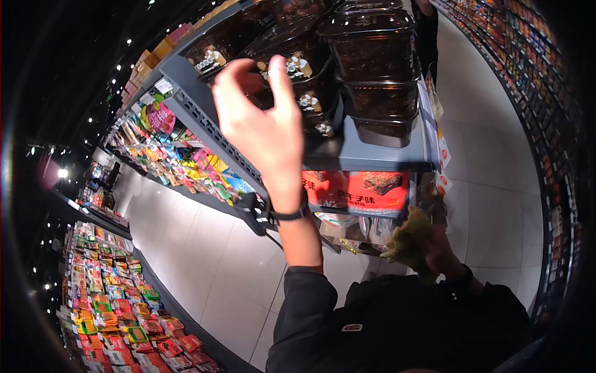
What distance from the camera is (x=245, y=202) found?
244 mm

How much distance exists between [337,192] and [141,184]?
20.455 feet

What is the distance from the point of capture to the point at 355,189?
18.87 inches

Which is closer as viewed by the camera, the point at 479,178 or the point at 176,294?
the point at 479,178

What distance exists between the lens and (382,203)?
482 millimetres

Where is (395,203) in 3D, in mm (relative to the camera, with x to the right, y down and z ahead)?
(256, 68, 477)

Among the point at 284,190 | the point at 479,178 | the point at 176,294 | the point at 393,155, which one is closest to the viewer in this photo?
the point at 284,190

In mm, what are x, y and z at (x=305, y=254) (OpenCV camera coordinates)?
(6, 137, 326)

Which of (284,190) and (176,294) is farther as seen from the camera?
(176,294)

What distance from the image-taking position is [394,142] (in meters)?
0.293

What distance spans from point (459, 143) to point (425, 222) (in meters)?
2.355

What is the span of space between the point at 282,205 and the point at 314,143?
15.8 cm

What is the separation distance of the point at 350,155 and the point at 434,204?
0.512 metres

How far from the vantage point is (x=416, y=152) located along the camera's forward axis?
0.920 feet

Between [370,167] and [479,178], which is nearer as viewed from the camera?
[370,167]

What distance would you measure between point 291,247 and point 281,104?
0.241m

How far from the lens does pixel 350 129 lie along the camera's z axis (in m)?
0.345

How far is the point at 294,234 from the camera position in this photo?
0.975 ft

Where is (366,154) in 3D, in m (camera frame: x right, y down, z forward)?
(0.108, -0.041, 0.309)

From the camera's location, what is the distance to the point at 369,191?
0.462 metres

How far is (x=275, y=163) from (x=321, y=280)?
243 mm

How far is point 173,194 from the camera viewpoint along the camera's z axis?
3.098 m

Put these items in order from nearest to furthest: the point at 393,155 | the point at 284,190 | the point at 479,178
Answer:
the point at 284,190, the point at 393,155, the point at 479,178
